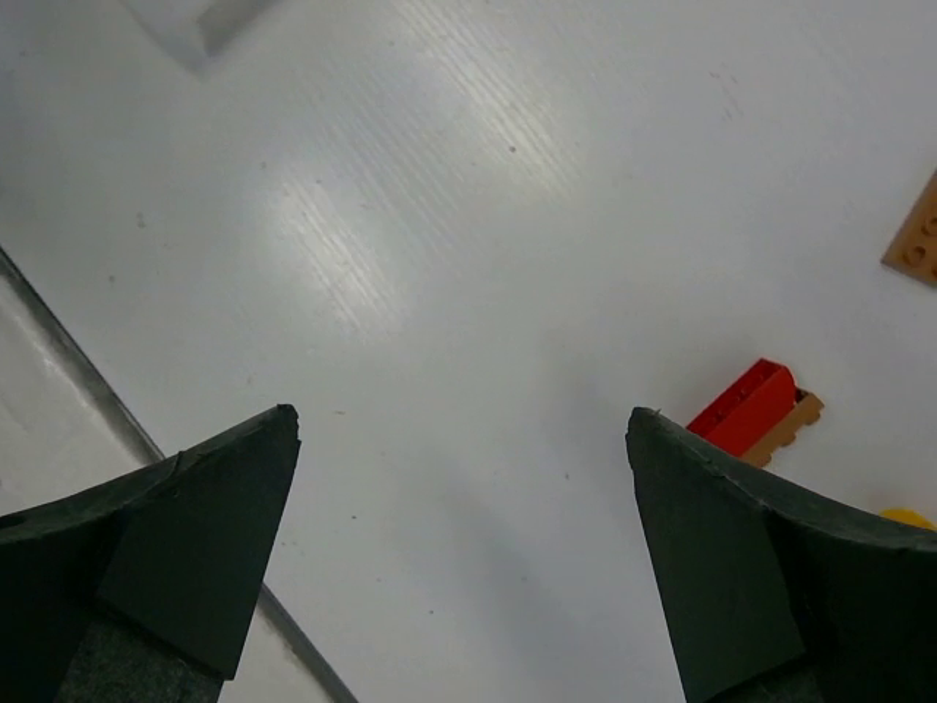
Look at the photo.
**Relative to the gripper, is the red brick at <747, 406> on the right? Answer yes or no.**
Yes.

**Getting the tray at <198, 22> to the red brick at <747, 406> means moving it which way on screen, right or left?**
right

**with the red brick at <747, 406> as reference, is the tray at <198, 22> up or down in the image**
up

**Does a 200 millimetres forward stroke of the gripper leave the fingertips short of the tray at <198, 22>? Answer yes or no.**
Yes.

